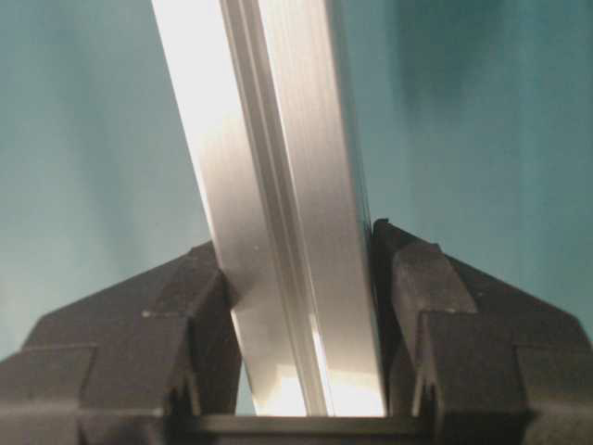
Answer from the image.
am i right that pixel (257, 261) is further from camera than pixel (106, 220)
(Y/N) N
Work out how far pixel (242, 265) is from pixel (257, 261). 0.3 cm
how far away is pixel (274, 347) from the camera in this shot 12.9 cm
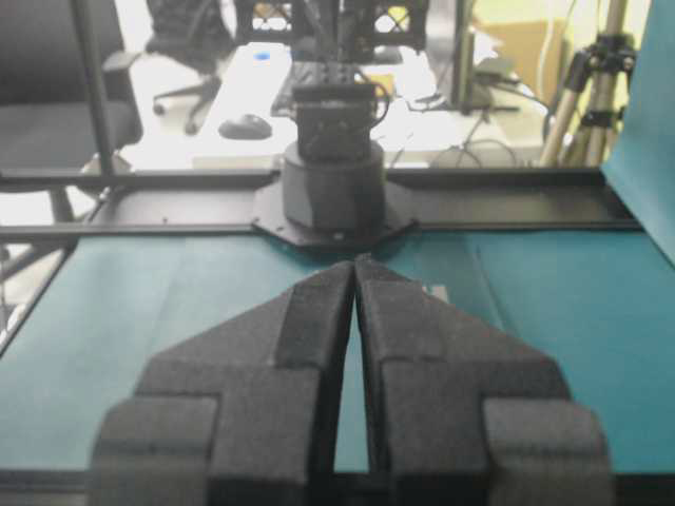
am i right that pixel (52, 186) is further from camera than pixel (97, 252)
(Y/N) Y
Work out how far pixel (121, 122) is from pixel (128, 330). 112.2 cm
how far away is pixel (128, 330) from the camera in this shot 58.8 cm
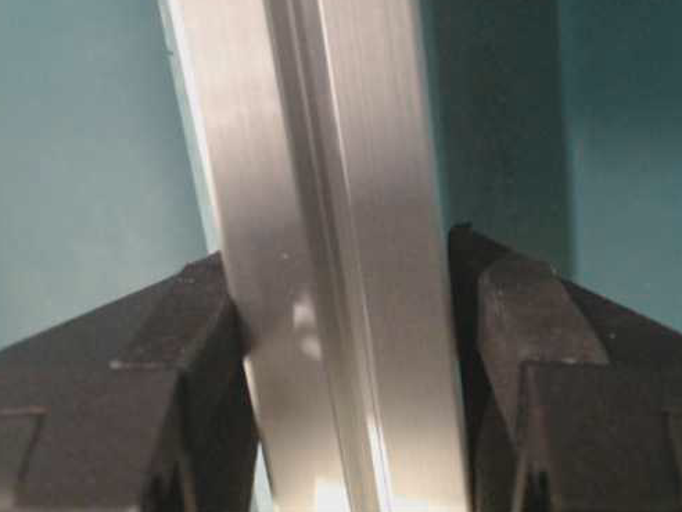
am i right that pixel (666, 4) is further from camera than pixel (345, 217)
(Y/N) Y
Work out how far pixel (345, 217) is from pixel (61, 35). 9.1 cm
how far away is pixel (575, 17) from the camera in this shot 17.5 cm
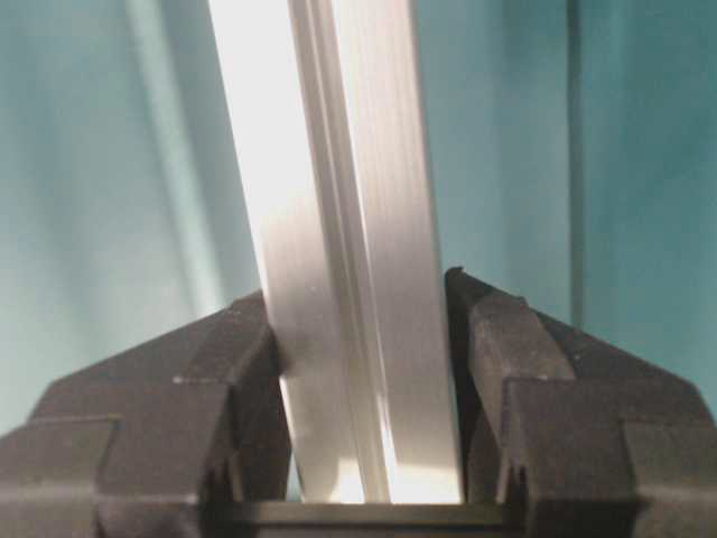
am i right that pixel (695, 137) is further from camera than pixel (266, 261)
(Y/N) Y
Work out how far pixel (266, 261) is from pixel (378, 132). 2.8 cm
how far away is pixel (263, 308) from the camera in this shot 13.0 cm
